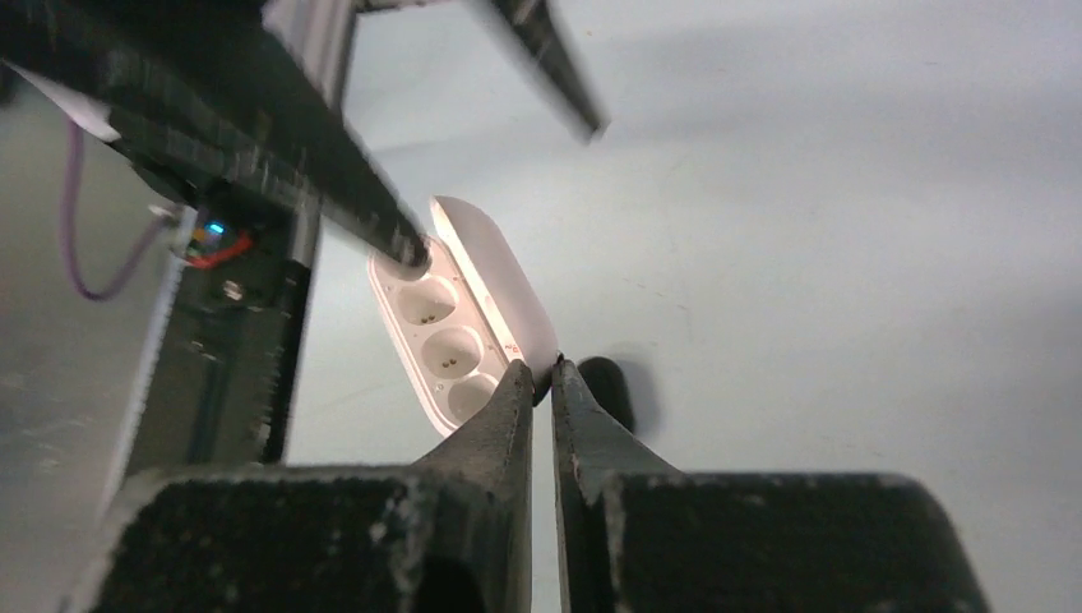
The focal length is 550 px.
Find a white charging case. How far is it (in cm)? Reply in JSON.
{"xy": [467, 322], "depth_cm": 15.1}
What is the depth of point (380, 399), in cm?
42.3
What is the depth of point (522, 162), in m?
0.485
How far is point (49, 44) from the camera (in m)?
0.091
